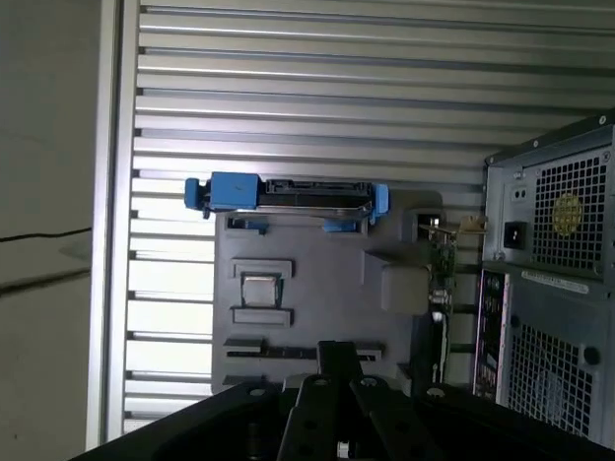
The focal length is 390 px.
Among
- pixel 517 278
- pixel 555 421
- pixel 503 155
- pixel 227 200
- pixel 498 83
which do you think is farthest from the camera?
pixel 498 83

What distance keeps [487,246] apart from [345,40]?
0.24 meters

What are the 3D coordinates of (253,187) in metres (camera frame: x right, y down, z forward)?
(-0.030, -0.024, 0.218)

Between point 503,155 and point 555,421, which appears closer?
point 555,421

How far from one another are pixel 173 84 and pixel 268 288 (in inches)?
8.52

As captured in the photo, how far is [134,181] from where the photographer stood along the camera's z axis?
376mm

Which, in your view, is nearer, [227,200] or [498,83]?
[227,200]

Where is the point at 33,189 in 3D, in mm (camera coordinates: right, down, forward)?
(-833, -124, 1173)

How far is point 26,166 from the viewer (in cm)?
117.3

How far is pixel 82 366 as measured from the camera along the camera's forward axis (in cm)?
115.7

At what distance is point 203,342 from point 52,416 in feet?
3.70

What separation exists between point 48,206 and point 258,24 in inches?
42.98

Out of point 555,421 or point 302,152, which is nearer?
point 555,421

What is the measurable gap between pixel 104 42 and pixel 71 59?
1.01 m

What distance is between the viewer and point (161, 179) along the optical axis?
0.38m

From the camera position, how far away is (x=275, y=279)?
359mm

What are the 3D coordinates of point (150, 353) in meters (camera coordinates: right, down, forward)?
(-0.153, 0.120, 0.377)

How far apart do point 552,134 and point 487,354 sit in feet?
0.64

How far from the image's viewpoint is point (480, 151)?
37.6 centimetres

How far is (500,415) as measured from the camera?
0.10m

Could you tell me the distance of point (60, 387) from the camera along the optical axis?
1.16 meters

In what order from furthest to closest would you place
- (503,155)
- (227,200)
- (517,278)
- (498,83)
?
(498,83)
(503,155)
(517,278)
(227,200)

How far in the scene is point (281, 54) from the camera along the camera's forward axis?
0.38 m
